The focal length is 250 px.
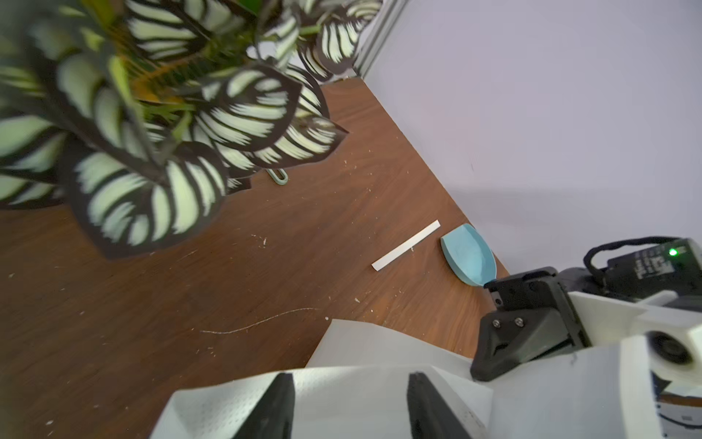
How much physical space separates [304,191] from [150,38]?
1.023 feet

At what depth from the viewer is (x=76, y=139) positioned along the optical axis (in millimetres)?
86

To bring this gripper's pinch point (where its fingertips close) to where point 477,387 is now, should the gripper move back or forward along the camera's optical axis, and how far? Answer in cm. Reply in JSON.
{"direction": "forward", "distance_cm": 5.4}

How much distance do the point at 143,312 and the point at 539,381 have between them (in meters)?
0.344

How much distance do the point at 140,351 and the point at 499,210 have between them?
0.702 meters

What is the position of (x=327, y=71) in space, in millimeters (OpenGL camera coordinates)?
(-19, 121, -190)

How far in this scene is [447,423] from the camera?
6.8 centimetres

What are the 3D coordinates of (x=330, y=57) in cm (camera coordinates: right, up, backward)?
(-1.6, 12.7, -18.5)

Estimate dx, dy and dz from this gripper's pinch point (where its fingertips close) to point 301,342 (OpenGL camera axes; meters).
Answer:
(-0.065, -0.076, -0.226)

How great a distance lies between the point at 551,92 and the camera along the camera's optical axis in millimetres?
456

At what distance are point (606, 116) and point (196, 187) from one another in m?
0.629

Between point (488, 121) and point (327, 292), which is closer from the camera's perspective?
point (327, 292)

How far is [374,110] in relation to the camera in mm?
599

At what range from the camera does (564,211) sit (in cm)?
52.9

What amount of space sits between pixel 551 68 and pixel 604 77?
7.8 cm

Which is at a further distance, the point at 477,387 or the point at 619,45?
the point at 619,45

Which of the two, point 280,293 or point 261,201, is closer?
point 280,293

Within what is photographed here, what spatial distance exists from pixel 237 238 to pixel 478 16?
0.582m

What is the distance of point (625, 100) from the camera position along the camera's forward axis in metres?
0.405

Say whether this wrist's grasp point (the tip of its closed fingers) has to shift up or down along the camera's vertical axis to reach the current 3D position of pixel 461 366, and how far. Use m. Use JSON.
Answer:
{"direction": "down", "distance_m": 0.048}

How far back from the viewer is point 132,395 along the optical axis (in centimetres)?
23.0

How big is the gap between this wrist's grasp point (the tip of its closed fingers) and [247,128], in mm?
119

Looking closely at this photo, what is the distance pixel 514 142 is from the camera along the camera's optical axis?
1.731 feet

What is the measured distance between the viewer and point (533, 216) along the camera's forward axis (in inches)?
22.44

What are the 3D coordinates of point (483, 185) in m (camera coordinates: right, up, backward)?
(0.325, 0.122, -0.608)

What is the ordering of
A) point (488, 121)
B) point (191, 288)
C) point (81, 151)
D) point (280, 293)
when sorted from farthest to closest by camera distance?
point (488, 121)
point (280, 293)
point (191, 288)
point (81, 151)

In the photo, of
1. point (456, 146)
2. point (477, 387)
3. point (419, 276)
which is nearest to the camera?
point (477, 387)
